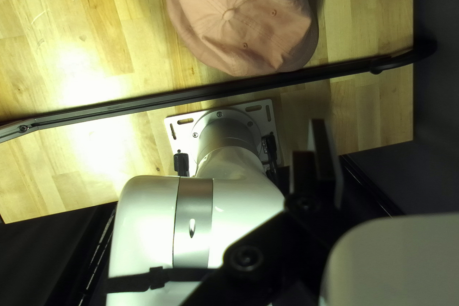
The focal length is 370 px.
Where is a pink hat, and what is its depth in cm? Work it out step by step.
Pixel: (242, 10)
Opposite edges: (169, 16), (311, 16)
Size in the image = 311 - 169 = 142 px
Real size: about 18.4 cm
Depth = focal length * real size / size in the image = 370 * 18.4 / 142 = 47.9 cm
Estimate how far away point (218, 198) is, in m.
0.373
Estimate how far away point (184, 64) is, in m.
0.616
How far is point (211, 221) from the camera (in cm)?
36.8
